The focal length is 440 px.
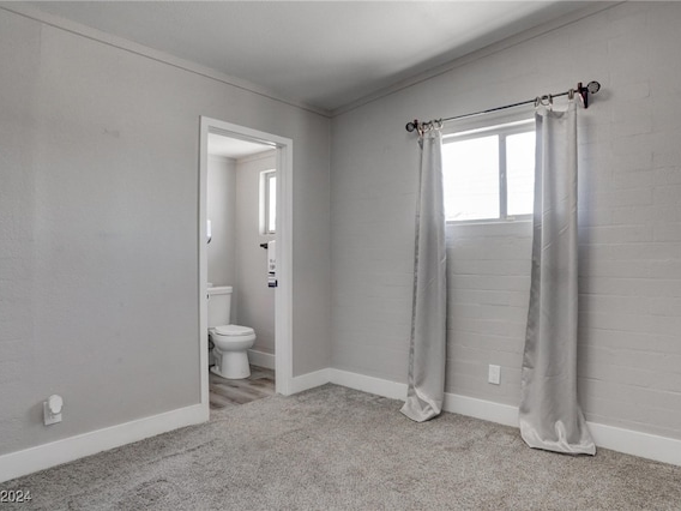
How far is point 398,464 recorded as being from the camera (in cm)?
228

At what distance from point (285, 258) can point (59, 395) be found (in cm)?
179

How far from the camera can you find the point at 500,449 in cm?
244

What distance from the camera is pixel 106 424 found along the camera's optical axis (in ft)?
8.36

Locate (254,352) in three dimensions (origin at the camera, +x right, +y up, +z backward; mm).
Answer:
(-948, -1069, -4841)

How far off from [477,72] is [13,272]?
9.89 ft

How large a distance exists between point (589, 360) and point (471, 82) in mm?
1936

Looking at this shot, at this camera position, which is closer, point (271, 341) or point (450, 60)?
point (450, 60)

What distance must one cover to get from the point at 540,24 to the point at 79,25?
267cm

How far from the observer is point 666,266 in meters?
2.23

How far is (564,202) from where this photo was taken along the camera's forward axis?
8.06ft

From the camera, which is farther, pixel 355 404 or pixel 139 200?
pixel 355 404

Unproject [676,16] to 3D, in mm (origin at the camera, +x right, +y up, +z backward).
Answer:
(1726, 1227, -2206)

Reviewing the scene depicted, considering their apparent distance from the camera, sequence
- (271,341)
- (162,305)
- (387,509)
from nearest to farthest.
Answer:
1. (387,509)
2. (162,305)
3. (271,341)

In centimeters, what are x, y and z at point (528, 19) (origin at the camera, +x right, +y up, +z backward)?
(110, 138, -254)

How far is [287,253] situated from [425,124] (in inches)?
58.5

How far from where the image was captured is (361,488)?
6.70 feet

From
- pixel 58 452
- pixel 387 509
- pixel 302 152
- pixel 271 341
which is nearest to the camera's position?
pixel 387 509

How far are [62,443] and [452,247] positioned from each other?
262 centimetres

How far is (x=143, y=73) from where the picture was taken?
9.03ft

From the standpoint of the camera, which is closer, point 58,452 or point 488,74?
point 58,452

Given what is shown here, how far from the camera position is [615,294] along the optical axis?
2375mm

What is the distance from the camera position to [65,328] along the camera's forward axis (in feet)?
7.95
